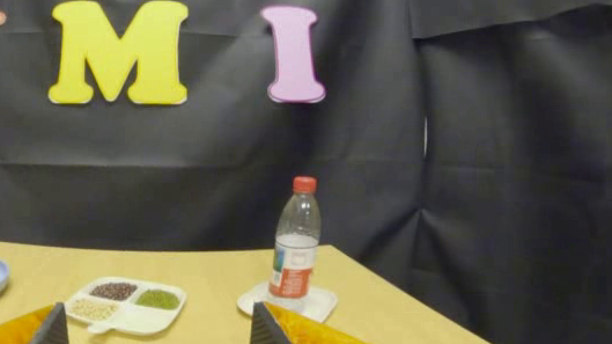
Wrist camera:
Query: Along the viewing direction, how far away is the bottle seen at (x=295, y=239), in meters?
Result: 0.510 m.
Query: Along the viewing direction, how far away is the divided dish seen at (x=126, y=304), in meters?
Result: 0.453 m.
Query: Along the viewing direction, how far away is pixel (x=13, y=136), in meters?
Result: 0.692 m.
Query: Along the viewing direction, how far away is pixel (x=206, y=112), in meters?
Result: 0.899 m.
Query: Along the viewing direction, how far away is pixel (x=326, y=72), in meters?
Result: 1.021 m.
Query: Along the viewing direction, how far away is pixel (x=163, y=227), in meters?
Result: 0.883 m.
